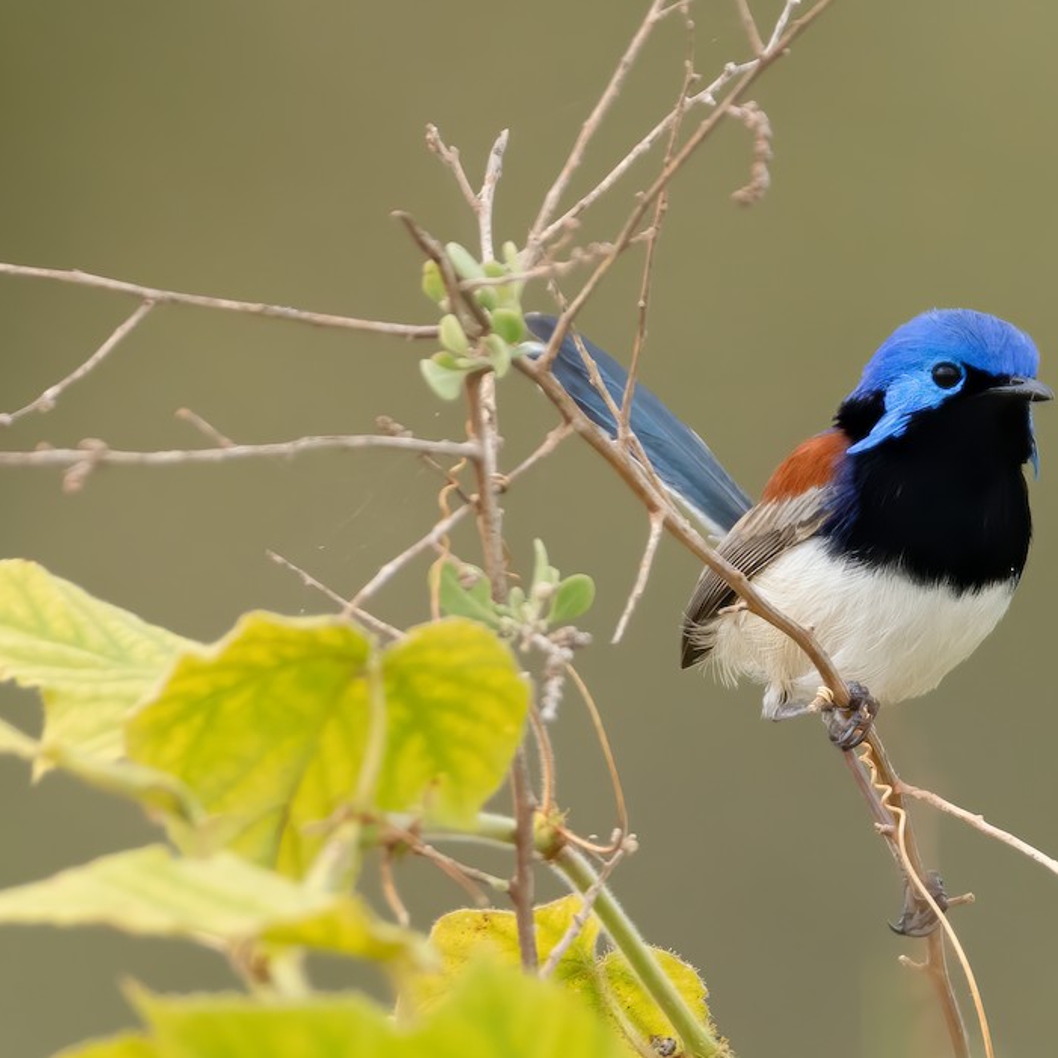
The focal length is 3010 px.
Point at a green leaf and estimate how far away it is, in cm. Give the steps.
Location: (320, 723)
Edges: (129, 749), (522, 708)
Size in the image = sqrt((522 - 129)**2 + (749 - 708)**2) = 395 px
Actual size ~ 5.1 cm
Depth = focal length * actual size / size in the image = 3010 * 5.1 / 395 = 38.9 cm
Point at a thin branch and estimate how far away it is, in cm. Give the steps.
Location: (684, 527)
Edges: (521, 361), (847, 701)
Size in the image = sqrt((847 - 521)**2 + (701 - 361)**2) = 471 px
Actual size ~ 6.9 cm
Depth = focal length * actual size / size in the image = 3010 * 6.9 / 471 = 44.1 cm
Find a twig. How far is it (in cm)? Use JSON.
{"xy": [608, 97], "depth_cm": 47.9}
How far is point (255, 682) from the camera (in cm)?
38.4
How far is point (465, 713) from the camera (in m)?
0.385
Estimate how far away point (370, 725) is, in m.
0.385
